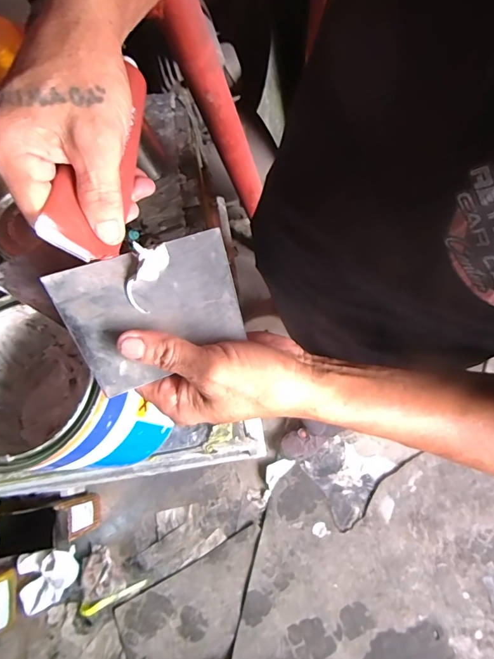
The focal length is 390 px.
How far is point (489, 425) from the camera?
0.928 ft

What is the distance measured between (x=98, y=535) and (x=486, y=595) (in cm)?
116.4

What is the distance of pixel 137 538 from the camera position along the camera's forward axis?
4.016 ft

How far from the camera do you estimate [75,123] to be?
0.22 metres

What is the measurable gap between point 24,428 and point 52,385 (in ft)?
0.19

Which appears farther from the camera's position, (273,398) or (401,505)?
(401,505)

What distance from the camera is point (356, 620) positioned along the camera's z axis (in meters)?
1.12

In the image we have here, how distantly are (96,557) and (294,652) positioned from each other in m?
0.64

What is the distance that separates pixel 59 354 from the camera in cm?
51.2

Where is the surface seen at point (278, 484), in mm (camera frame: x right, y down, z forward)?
(104, 492, 1242)

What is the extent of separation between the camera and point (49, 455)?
0.35 meters

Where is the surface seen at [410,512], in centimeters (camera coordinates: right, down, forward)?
(51.0, 56.7, 118.3)

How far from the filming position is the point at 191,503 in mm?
1251

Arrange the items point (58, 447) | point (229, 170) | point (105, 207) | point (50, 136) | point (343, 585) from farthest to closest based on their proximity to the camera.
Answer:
point (343, 585) > point (229, 170) > point (58, 447) > point (105, 207) > point (50, 136)

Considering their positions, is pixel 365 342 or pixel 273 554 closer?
pixel 365 342

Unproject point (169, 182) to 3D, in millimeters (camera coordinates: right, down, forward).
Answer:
(-125, -239, 654)

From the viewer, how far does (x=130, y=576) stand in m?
1.19

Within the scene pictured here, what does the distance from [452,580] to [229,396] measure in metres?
1.28

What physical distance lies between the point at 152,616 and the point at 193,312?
1.23 meters

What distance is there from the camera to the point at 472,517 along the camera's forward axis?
1.19 m

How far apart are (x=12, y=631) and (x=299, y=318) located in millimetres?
1376

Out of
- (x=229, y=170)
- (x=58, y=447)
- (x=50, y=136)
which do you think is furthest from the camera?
(x=229, y=170)
